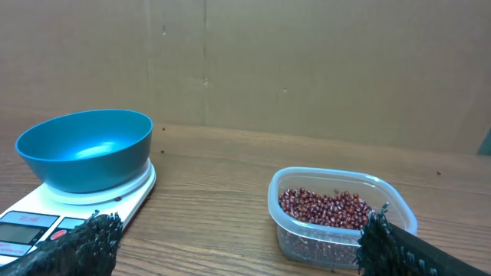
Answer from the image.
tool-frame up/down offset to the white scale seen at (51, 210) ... 5.8 inches down
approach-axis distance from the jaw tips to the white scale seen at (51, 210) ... 6.9 inches
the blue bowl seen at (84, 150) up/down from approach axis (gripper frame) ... 4.7 inches down
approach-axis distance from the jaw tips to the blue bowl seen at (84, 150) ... 11.4 inches
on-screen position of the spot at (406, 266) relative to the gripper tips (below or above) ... below
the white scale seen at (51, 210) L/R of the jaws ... left
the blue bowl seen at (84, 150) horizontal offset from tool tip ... 10.4 inches to the left
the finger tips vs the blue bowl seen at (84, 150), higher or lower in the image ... lower
